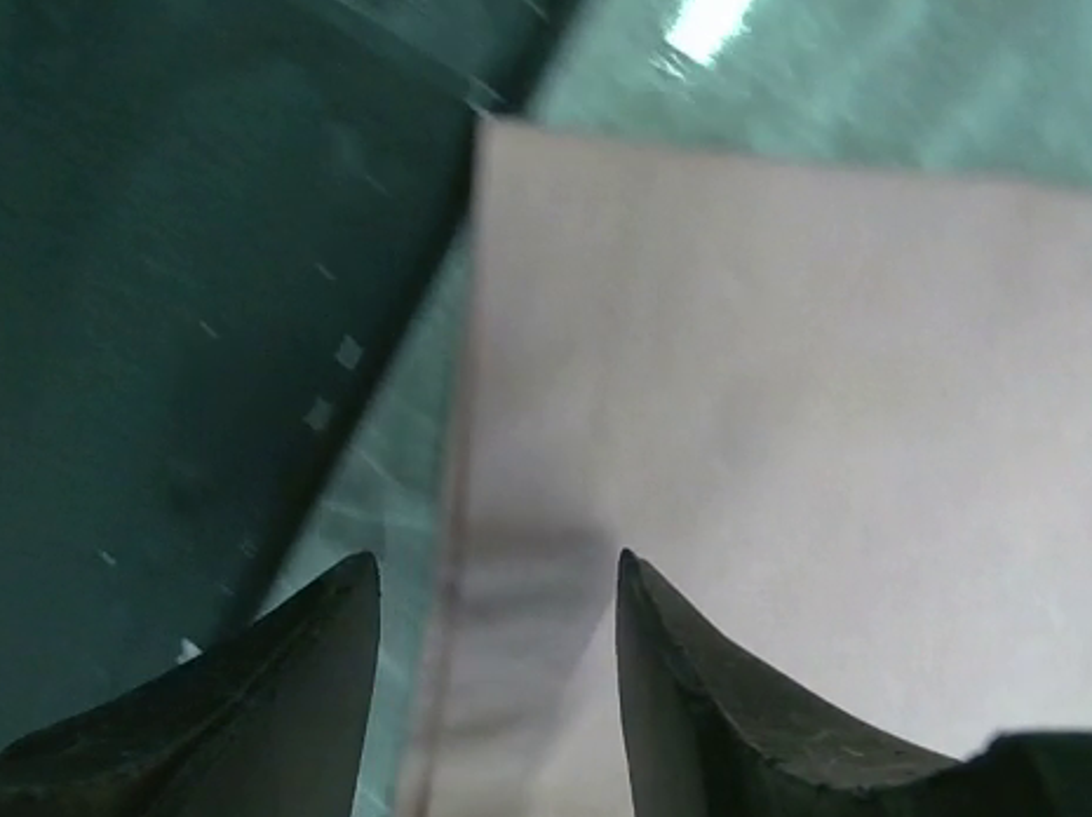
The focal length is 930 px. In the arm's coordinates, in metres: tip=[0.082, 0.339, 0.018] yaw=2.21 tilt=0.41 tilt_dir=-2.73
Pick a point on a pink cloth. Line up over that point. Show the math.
Pink cloth: pixel (921, 426)
Going straight down, the gripper lands at: (490, 551)
Gap right in the image: about 0.071 m
Gap up in the image: about 0.021 m
Image right, in the arm's axes = (cos(yaw), sin(yaw)) = (cos(2.21), sin(2.21)) = (-0.597, 0.803)
Image up, in the arm's axes = (-sin(yaw), cos(yaw)) = (-0.803, -0.597)
Move = gap right * image right + gap up * image up = 0.071 * (-0.597, 0.803) + 0.021 * (-0.803, -0.597) = (-0.059, 0.044) m
Target = tip + move = (0.082, 0.339) + (-0.059, 0.044) = (0.023, 0.383) m
Distance to move = sqrt((-0.059)^2 + 0.044^2) = 0.074 m
Already lined up (within 0.02 m)? 0.074 >= 0.02, so no
